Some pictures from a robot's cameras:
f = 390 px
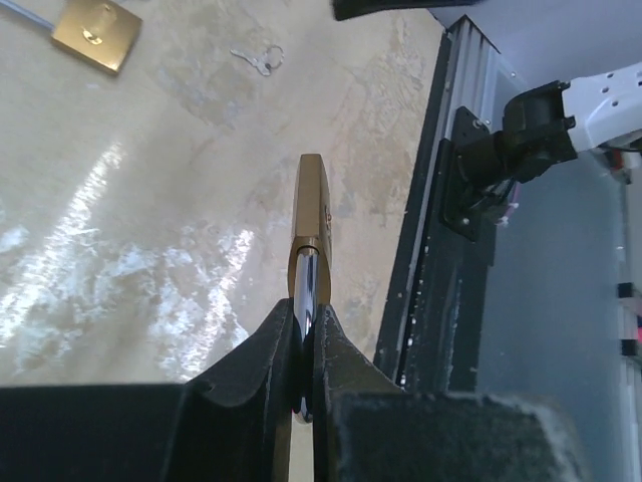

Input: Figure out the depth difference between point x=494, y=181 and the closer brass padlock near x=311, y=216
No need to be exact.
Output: The gap is 14 in.
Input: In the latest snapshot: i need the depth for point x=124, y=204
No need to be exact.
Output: It's 11 in away.
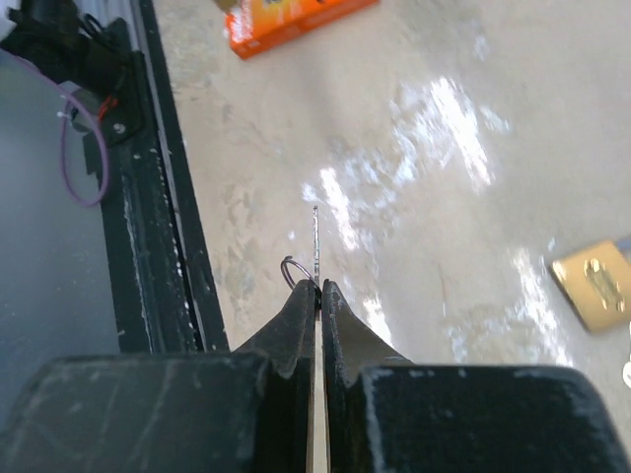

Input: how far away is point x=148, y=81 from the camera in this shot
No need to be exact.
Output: The depth is 21 in.
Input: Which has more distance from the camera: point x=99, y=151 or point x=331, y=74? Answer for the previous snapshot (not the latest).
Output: Point x=331, y=74.
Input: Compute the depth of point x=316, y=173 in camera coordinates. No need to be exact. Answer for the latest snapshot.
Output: Estimated at 16 in.
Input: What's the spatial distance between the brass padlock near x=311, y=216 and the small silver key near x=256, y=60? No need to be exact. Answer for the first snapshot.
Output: My estimate is 12 in.
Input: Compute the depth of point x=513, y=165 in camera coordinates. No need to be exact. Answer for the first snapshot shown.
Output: It's about 18 in away.
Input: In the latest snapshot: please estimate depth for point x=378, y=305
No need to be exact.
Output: 14 in from the camera.
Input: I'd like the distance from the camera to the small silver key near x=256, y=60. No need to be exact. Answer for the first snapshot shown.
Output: I'd estimate 15 in.
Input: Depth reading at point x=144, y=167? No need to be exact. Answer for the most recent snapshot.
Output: Looks like 20 in.
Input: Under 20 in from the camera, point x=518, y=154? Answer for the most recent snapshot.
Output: Yes.
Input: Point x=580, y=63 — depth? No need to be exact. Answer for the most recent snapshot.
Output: Point x=580, y=63 sits about 13 in away.
